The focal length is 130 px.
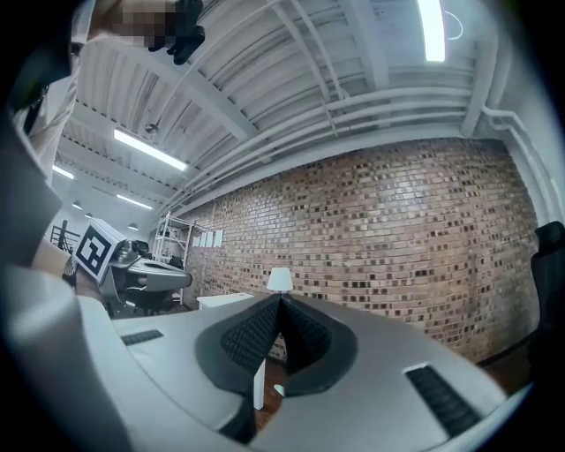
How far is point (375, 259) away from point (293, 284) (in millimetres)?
745

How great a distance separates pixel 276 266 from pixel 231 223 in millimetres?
981

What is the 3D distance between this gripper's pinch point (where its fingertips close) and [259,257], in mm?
1403

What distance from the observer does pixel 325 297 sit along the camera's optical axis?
3.320 ft

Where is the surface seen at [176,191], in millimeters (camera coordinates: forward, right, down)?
(2956, -2920, -922)

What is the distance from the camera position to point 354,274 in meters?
0.951

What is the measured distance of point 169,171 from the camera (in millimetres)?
2229

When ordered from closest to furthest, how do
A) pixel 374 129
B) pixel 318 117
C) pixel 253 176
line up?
pixel 374 129
pixel 318 117
pixel 253 176

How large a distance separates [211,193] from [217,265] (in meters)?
1.499

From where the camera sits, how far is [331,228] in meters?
1.152

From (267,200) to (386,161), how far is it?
4.530 feet

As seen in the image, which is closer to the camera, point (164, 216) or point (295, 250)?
point (295, 250)

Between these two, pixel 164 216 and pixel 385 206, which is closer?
pixel 385 206

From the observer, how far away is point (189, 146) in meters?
1.688

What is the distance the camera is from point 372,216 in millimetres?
993

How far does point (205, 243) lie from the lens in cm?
209.9

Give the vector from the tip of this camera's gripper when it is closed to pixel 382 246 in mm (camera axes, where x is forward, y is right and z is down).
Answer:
(789, 784, 117)

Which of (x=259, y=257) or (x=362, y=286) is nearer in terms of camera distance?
(x=362, y=286)

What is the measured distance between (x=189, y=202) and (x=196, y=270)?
6.469 ft

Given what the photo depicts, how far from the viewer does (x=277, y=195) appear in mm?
1569

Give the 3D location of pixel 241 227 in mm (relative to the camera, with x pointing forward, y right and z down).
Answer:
(1731, -570, 30)

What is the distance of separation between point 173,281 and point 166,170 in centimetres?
335.0

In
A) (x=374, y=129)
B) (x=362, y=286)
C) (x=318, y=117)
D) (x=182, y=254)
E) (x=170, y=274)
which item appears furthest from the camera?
(x=182, y=254)

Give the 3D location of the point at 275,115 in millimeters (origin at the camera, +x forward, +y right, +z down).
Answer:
(1352, -98, -1350)

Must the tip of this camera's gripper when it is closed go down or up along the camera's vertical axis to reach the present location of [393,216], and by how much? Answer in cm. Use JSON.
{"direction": "up", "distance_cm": 12.1}

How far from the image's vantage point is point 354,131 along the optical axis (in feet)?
4.137

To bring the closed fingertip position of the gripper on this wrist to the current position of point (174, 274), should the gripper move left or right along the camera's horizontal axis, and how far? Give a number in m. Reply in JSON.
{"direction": "left", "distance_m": 0.156}
